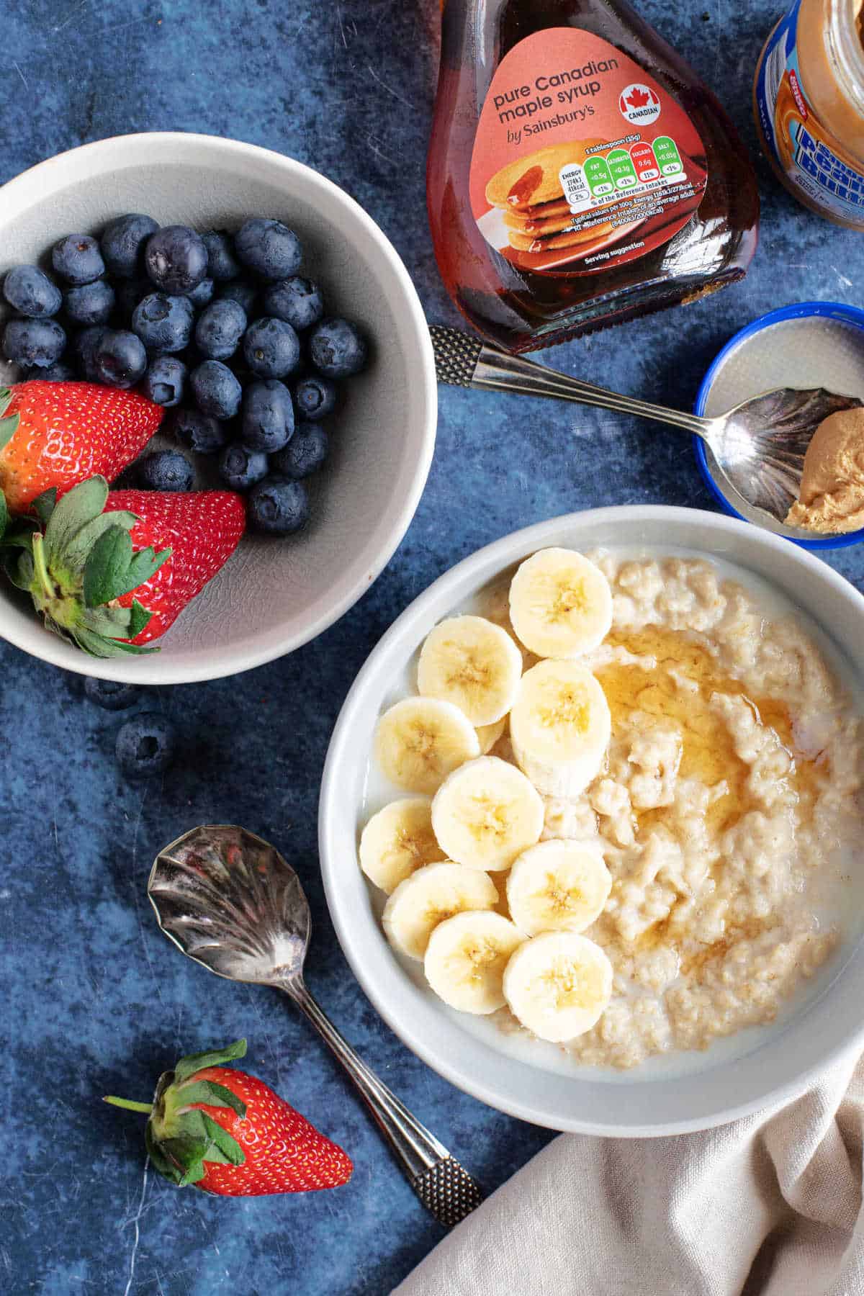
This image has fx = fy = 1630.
(1) The syrup bottle label seen at x=582, y=157 width?
Solution: 6 centimeters
(2) Wider than 5.2 centimeters? I mean the banana slice seen at x=560, y=727. True or false?
Solution: False
(3) Does the strawberry seen at x=235, y=1133 fit in 10 centimeters of space side to side? True or false?
Solution: True
